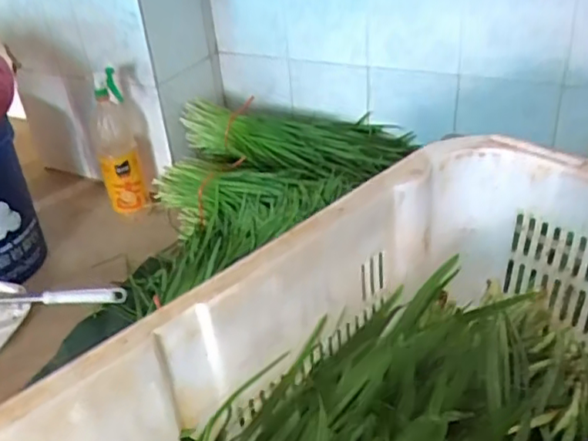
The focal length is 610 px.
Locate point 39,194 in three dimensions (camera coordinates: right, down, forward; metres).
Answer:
(-0.721, -0.073, 1.704)

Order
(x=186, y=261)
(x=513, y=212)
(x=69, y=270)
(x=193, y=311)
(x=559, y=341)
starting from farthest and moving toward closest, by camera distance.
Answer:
(x=69, y=270) → (x=186, y=261) → (x=513, y=212) → (x=559, y=341) → (x=193, y=311)

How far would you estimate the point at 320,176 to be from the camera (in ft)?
4.170

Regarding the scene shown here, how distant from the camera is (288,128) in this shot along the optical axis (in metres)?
1.308

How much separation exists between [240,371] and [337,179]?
0.887m

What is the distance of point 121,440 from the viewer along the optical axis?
372 millimetres

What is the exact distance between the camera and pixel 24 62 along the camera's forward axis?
141.4 cm

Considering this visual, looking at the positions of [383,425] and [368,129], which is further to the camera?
[368,129]

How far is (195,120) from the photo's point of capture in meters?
1.370

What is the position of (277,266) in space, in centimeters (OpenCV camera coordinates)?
(-1.2, 3.1, 41.7)

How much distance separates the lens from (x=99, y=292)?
117.2 cm

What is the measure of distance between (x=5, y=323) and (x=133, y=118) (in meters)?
0.517

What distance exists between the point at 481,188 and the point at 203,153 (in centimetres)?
95.8

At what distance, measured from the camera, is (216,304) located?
39.2cm

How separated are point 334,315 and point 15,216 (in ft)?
3.048

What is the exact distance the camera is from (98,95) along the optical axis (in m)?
1.253

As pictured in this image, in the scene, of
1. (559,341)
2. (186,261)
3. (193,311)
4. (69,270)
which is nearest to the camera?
(193,311)

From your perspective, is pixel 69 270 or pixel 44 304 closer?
pixel 44 304

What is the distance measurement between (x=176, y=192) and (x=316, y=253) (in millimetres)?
905

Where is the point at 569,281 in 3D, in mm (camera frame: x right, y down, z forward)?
(238, 53, 544)

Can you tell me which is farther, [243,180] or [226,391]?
[243,180]

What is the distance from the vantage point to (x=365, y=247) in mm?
502

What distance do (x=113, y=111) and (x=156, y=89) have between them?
0.103 metres
